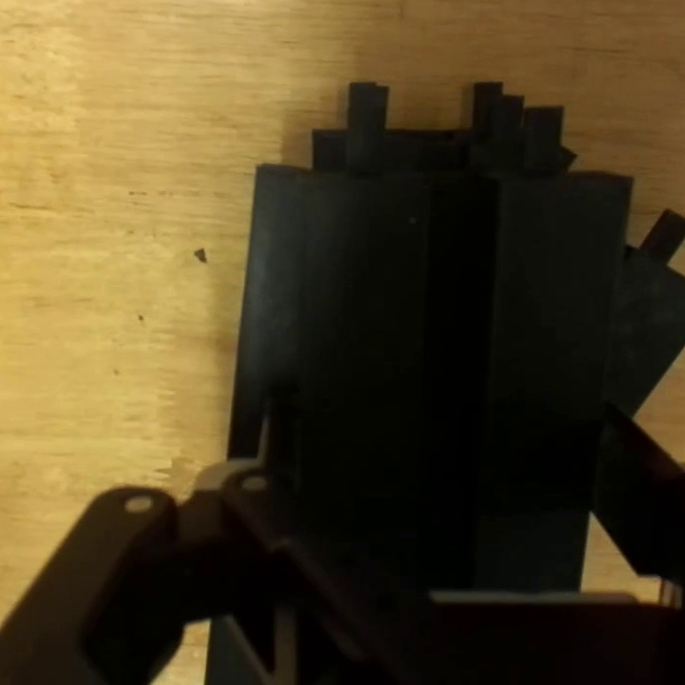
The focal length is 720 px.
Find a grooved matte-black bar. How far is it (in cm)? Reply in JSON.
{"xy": [560, 213], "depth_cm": 13.7}
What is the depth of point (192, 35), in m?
0.201
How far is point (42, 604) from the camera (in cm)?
9.0
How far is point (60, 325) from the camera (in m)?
0.226
